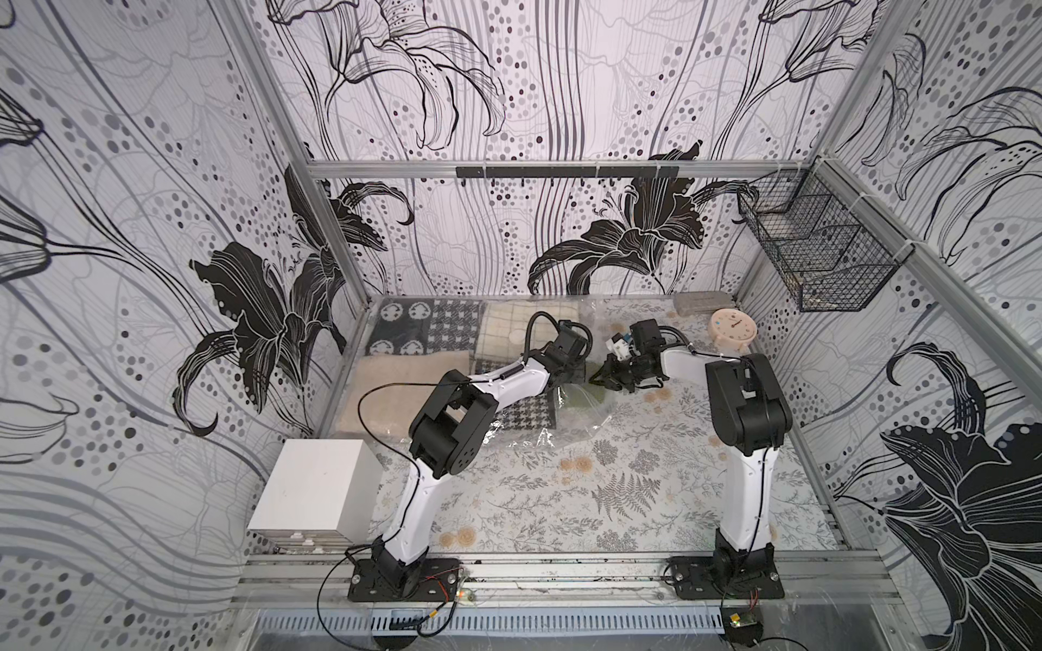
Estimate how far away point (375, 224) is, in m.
1.07
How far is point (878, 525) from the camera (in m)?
0.78
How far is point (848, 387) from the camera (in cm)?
86.1
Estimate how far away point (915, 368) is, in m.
0.71
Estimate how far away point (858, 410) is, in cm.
83.0
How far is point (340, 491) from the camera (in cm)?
72.4
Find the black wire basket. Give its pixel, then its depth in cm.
(828, 240), 90.9 cm
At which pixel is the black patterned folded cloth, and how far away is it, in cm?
(397, 325), 111.4 cm
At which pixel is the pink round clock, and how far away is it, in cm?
(731, 324), 112.8 cm
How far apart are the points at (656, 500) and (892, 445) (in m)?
0.45
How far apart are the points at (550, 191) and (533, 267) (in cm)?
25.3
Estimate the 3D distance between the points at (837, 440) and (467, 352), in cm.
88.6
